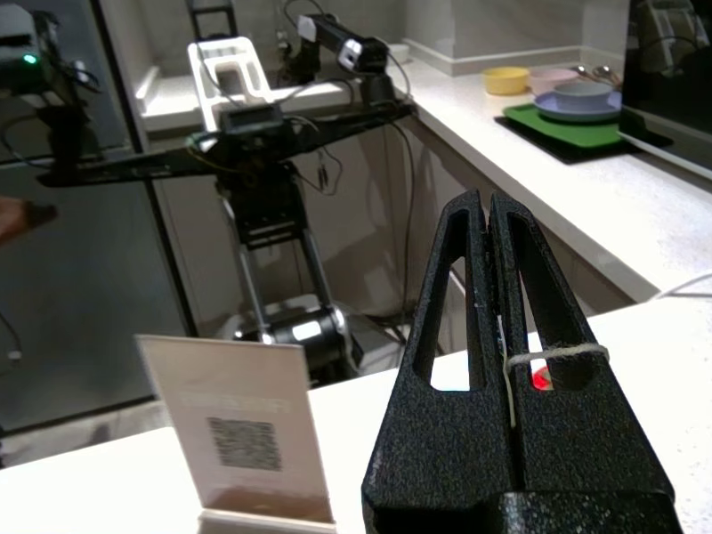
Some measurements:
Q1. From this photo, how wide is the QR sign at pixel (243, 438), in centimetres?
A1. 4 centimeters.

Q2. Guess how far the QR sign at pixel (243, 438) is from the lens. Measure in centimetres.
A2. 36 centimeters.

